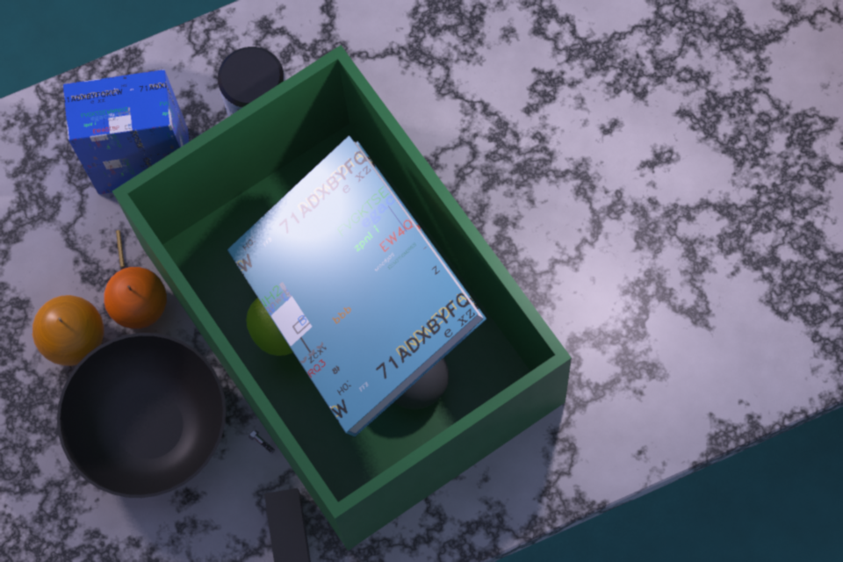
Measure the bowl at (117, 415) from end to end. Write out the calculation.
Actual size ≈ 16.3 cm
Opposite edges: (57, 415), (225, 415)
Size in pixels = 225 − 57 = 168 px
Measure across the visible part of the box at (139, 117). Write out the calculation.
Actual size ≈ 11.3 cm
Opposite edges: (71, 144), (177, 103)
Size in pixels = √((177 − 71)² + (144 − 103)²) = 114 px
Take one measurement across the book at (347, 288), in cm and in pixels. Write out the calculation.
Actual size ≈ 16.8 cm
Opposite edges: (283, 335), (424, 233)
Size in pixels = √((424 − 283)² + (335 − 233)²) = 174 px
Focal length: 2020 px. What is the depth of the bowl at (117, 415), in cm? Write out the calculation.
Depth = focal length × actual size ÷ size in pixels = 2020 × 16.3 ÷ 168 = 196.0 cm
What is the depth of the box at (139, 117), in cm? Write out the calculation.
Depth = focal length × actual size ÷ size in pixels = 2020 × 11.3 ÷ 114 = 200.2 cm
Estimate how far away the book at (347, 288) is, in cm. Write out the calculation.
Depth = focal length × actual size ÷ size in pixels = 2020 × 16.8 ÷ 174 = 195.0 cm
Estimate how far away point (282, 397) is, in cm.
201.6
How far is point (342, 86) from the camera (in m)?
2.006
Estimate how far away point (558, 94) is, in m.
2.105
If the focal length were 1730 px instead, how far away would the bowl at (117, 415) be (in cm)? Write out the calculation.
Depth = focal length × actual size ÷ size in pixels = 1730 × 16.3 ÷ 168 = 167.9 cm
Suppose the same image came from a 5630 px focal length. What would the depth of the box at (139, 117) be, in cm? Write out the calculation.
Depth = focal length × actual size ÷ size in pixels = 5630 × 11.3 ÷ 114 = 558.1 cm
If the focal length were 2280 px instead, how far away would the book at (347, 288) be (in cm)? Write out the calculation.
Depth = focal length × actual size ÷ size in pixels = 2280 × 16.8 ÷ 174 = 220.1 cm
